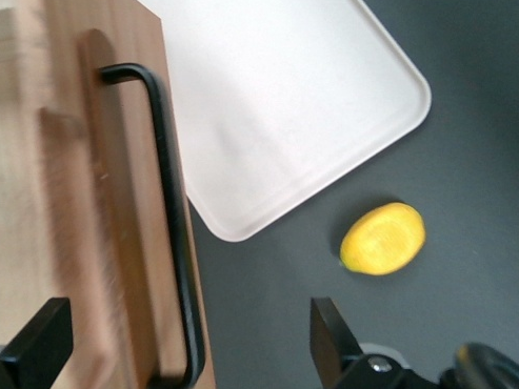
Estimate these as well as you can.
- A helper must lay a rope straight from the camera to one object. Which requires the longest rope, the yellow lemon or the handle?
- The yellow lemon.
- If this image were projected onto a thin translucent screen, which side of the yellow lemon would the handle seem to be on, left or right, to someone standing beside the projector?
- Left.
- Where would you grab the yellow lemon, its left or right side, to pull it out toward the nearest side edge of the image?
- Right.
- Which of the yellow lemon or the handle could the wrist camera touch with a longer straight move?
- The yellow lemon.
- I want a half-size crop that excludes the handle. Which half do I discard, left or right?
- Left.
